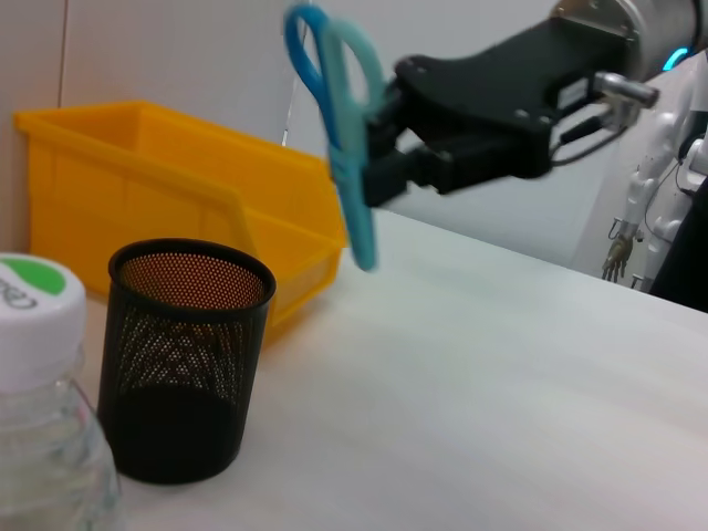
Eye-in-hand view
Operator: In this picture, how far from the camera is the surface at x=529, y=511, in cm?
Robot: Around 39.4 cm.
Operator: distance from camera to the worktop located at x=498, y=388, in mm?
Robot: The depth is 517 mm.
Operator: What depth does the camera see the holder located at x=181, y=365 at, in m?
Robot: It's about 0.324 m away.
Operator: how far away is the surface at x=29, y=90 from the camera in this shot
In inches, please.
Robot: 18.9 in from the camera.
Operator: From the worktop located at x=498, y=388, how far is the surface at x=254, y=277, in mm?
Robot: 238 mm or so.
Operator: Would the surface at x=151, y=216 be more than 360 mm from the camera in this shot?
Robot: Yes
